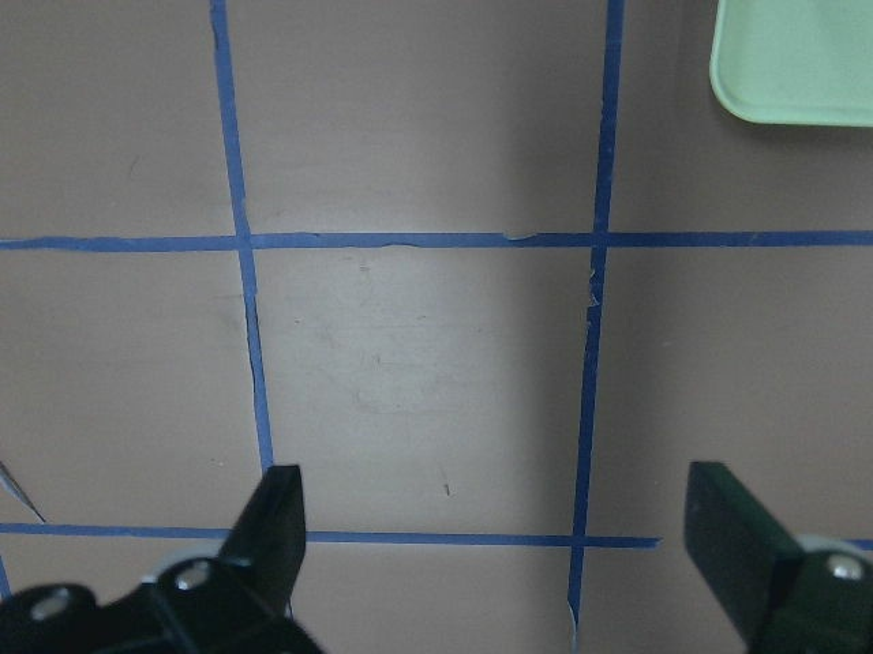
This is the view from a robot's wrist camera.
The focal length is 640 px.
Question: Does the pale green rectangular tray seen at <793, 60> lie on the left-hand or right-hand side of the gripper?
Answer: right

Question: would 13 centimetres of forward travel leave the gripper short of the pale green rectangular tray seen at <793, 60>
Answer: yes

